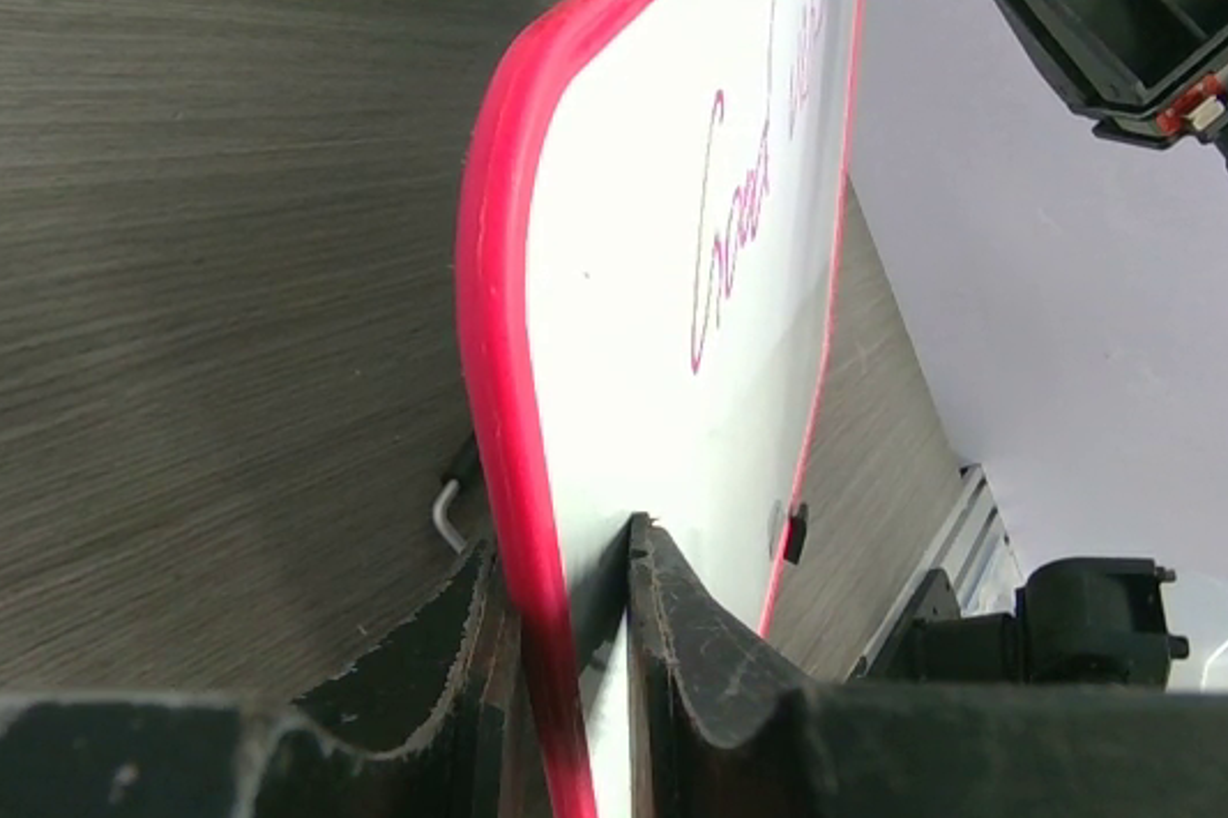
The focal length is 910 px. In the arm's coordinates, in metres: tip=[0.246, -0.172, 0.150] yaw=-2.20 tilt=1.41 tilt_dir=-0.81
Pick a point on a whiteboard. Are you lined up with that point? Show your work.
Whiteboard: at (653, 185)
Where the gripper would land if it went straight down: (180, 661)
Offset right in the picture ≈ -0.021 m, after correcting for the viewing angle (in raw pixels, the point is right of the landing spot)
Offset up in the picture ≈ 0.041 m
Picture right, in the arm's axes = (cos(yaw), sin(yaw)) = (cos(-2.20), sin(-2.20)) = (-0.589, -0.808)
Picture up, in the arm's axes = (-sin(yaw), cos(yaw)) = (0.808, -0.589)
Move = offset right × picture right + offset up × picture up = -0.021 × (-0.589, -0.808) + 0.041 × (0.808, -0.589) = (0.045, -0.007) m
New position = tip + move = (0.246, -0.172) + (0.045, -0.007) = (0.291, -0.179) m
Length of the move = √(0.045² + (-0.007)²) = 0.046 m
Lined up (within 0.02 m)? 0.046 ≥ 0.02, so no
